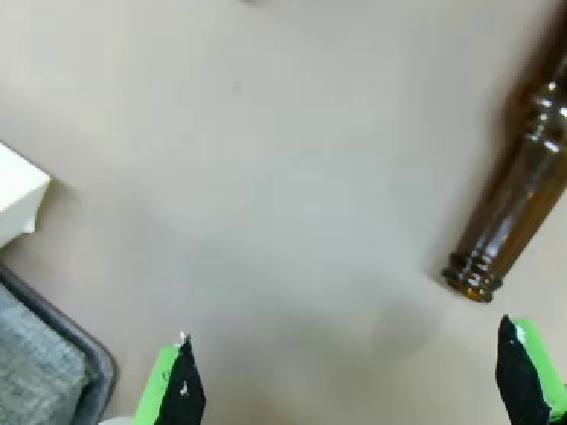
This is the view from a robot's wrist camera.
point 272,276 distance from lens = 0.25 m
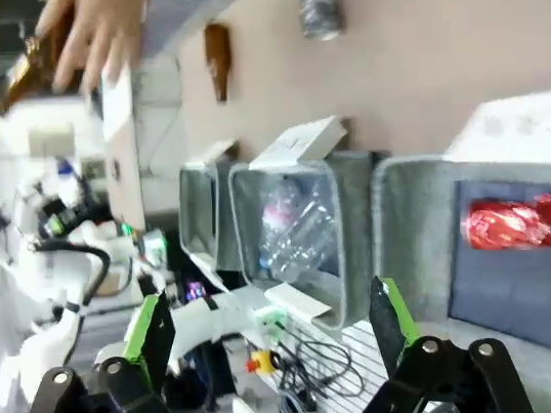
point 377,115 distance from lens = 0.48 m
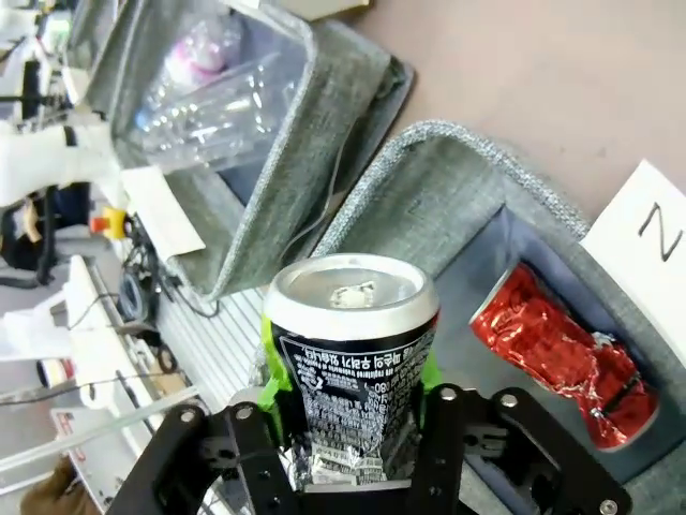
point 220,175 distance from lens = 0.39 m
